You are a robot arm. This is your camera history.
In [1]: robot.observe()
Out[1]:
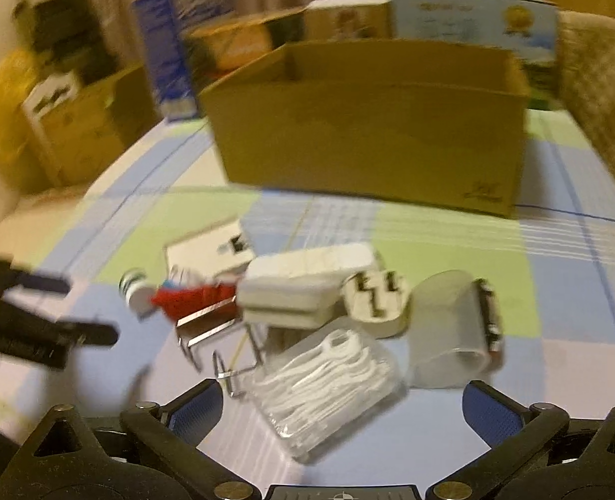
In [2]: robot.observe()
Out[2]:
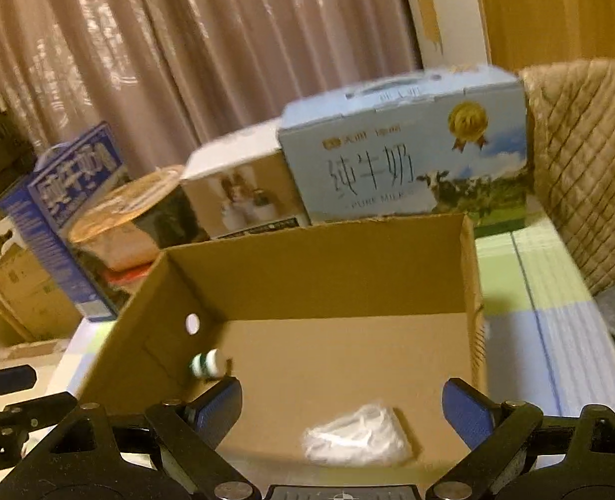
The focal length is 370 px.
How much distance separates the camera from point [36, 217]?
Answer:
45.1 cm
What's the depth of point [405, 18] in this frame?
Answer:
106.3 cm
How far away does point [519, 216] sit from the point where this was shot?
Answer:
42.8 cm
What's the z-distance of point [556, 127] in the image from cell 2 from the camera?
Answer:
42.2 cm
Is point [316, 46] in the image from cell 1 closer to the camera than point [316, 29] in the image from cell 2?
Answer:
yes
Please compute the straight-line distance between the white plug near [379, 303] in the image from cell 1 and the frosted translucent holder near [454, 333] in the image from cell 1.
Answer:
6.2 cm
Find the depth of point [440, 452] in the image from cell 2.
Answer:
26.7 cm
